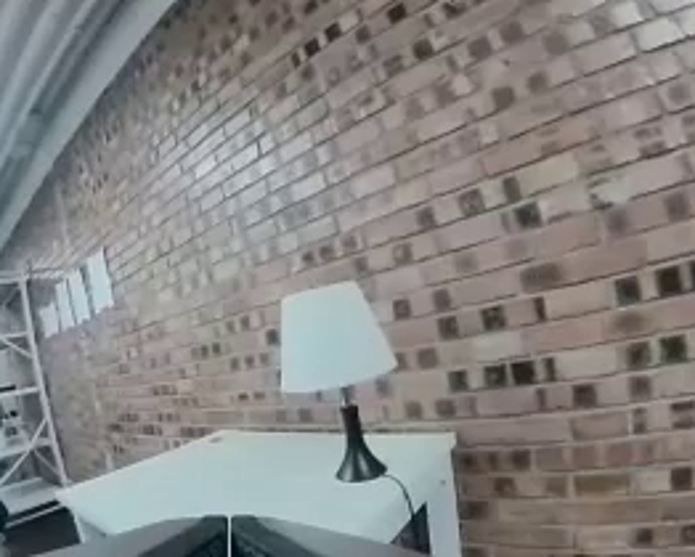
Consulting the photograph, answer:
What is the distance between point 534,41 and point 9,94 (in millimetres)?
2199

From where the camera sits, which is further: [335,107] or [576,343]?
[335,107]

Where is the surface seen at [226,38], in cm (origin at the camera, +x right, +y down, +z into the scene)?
(-35.4, -80.6, 119.7)

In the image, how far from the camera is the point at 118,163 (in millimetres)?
1560

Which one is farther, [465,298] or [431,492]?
[465,298]

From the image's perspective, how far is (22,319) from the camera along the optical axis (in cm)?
239.9

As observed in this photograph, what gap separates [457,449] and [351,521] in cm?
40.9

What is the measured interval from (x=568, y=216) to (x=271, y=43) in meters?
0.906

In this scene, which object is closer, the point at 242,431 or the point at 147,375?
the point at 242,431

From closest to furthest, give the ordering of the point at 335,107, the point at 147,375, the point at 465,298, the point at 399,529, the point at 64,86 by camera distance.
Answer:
the point at 399,529
the point at 465,298
the point at 335,107
the point at 147,375
the point at 64,86

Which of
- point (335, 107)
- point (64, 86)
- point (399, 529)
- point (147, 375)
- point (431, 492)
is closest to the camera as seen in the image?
point (399, 529)

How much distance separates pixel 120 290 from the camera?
1587 mm

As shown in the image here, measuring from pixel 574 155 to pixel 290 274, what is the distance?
72.6cm

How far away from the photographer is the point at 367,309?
71.9cm

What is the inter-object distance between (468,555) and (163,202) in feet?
4.867

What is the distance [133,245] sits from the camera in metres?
1.510

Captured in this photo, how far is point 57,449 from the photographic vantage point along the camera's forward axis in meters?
2.190

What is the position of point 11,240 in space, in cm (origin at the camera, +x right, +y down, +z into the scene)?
(-272.0, -40.1, 255.4)

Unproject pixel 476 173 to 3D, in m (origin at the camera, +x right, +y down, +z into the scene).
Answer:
(0.272, -0.218, 0.859)

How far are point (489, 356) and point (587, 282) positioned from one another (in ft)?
0.794

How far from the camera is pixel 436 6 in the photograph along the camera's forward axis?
2.850 feet

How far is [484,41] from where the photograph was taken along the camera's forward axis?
827 mm

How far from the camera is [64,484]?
2.162 meters
